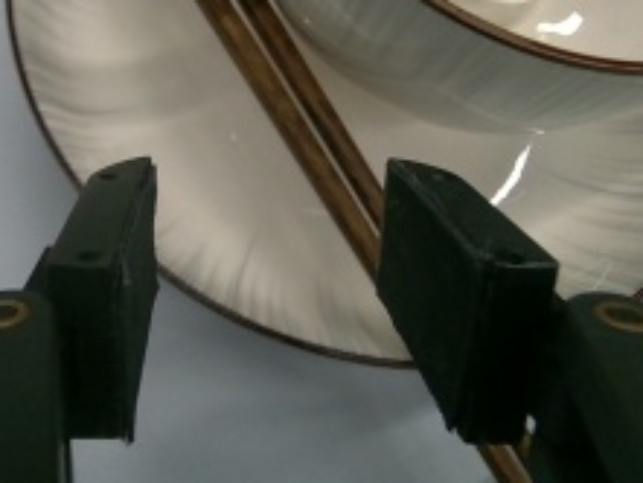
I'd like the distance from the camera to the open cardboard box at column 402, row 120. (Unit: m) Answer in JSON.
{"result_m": null}
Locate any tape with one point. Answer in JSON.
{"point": null}
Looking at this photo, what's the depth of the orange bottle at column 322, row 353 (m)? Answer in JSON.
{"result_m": null}
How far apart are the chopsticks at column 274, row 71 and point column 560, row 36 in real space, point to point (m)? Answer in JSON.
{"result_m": 0.074}
